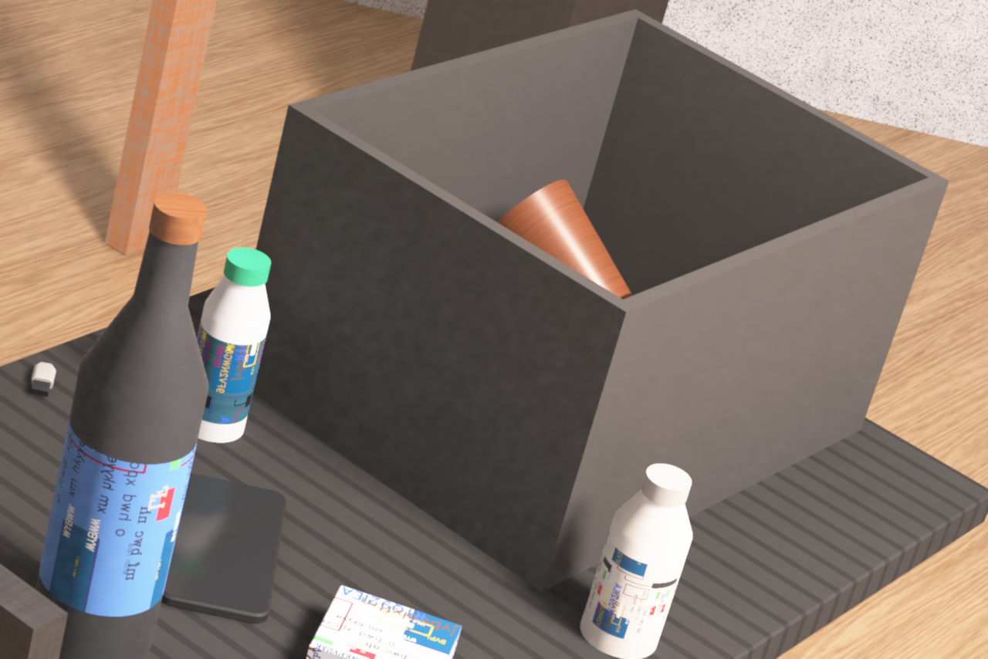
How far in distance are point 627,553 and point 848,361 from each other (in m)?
0.360

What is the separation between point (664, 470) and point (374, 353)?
0.236 metres

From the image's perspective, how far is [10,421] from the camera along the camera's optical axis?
1.945 metres

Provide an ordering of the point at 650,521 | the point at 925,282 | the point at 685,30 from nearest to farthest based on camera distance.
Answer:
the point at 650,521
the point at 925,282
the point at 685,30

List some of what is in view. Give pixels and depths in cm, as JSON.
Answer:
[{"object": "phone", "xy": [225, 550], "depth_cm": 186.0}]

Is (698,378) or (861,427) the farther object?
(861,427)

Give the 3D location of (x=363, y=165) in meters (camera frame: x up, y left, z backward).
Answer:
(0.110, 0.087, -1.927)

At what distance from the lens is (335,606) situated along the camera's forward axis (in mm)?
1804

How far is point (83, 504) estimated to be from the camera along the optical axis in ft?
5.519

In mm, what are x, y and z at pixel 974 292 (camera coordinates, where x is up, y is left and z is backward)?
(55, -703, -4214)

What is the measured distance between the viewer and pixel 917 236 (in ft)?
6.942

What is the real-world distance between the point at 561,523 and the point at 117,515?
341mm

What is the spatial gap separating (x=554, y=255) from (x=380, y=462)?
9.35 inches

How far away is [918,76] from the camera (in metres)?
4.632

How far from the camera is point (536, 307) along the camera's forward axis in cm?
186.2

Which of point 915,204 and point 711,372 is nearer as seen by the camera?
point 711,372

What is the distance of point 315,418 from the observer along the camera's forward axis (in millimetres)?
2016

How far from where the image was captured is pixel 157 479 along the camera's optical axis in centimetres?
167.4
